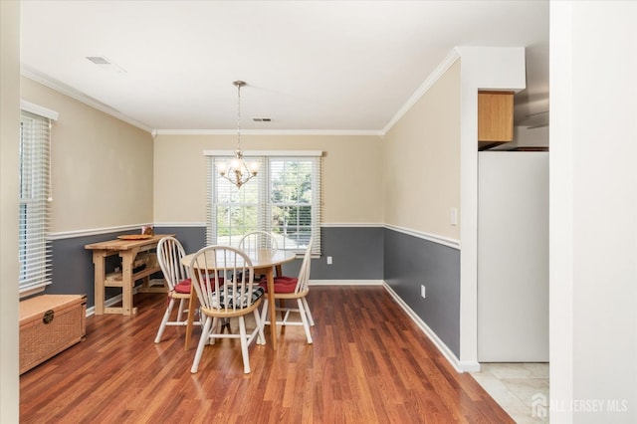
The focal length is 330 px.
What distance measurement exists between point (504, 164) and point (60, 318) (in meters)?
3.72

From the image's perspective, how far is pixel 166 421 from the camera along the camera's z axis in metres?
1.81

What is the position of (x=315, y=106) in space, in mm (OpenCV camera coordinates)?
(-41, -1245, 3863)

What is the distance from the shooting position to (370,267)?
16.7 feet

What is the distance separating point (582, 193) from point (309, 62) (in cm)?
220

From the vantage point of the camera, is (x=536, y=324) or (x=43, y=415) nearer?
(x=43, y=415)

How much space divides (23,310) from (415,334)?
3.27 metres

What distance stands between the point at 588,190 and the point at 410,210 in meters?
2.61

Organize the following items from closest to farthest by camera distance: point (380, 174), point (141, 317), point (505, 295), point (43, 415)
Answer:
point (43, 415) → point (505, 295) → point (141, 317) → point (380, 174)

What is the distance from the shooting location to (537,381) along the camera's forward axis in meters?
2.24

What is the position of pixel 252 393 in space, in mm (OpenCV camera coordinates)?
(-424, 1163, 2086)

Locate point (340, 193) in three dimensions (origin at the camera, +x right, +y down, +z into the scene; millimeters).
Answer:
(350, -288, 5098)

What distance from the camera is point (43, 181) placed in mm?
3092

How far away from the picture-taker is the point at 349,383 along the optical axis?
220 centimetres

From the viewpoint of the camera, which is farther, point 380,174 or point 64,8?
point 380,174

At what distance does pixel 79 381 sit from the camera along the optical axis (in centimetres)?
224

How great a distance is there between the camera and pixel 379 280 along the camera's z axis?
5094 millimetres

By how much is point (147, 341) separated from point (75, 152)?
218cm

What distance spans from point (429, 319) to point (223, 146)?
12.6ft

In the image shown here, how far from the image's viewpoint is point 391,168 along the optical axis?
15.0ft

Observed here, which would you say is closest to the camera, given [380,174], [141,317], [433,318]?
[433,318]

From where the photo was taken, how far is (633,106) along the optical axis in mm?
1073

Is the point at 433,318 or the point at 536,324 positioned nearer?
the point at 536,324
